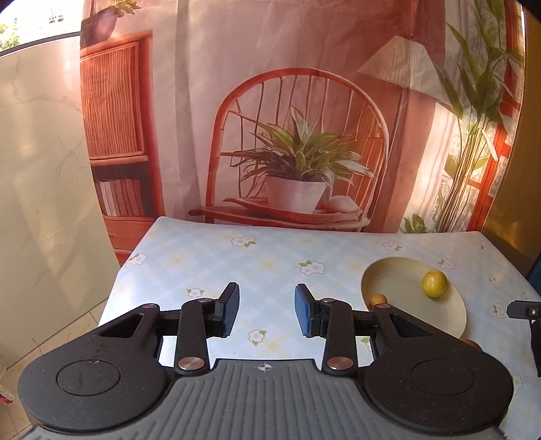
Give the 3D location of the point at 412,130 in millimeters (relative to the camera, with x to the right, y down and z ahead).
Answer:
(353, -235, 500)

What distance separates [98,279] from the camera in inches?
32.43

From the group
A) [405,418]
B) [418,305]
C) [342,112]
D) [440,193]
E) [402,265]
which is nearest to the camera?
[405,418]

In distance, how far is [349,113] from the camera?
48.1 centimetres

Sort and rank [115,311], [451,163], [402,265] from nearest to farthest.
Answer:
[115,311] → [402,265] → [451,163]

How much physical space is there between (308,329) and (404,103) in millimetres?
568

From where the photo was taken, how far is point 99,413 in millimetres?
35

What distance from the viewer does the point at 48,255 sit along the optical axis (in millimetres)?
620

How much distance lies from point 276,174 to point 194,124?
21.3 centimetres

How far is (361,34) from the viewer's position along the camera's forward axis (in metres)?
0.378

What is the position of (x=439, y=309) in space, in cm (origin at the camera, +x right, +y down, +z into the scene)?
(28.8, 13.4, 33.2)

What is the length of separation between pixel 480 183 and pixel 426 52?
0.446 m

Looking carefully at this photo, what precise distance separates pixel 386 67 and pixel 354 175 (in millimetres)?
270

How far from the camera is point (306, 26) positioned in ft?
1.230

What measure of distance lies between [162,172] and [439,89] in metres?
0.698

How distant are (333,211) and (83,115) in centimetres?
66.8

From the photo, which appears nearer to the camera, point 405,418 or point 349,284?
point 405,418

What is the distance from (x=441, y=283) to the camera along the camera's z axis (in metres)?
0.333

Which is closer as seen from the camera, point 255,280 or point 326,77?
point 255,280

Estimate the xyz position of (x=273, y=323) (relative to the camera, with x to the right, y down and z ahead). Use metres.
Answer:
(0.010, 0.126, 0.321)

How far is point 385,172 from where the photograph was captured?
1.849 ft

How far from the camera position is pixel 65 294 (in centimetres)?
70.4

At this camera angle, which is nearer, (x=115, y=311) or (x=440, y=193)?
(x=115, y=311)
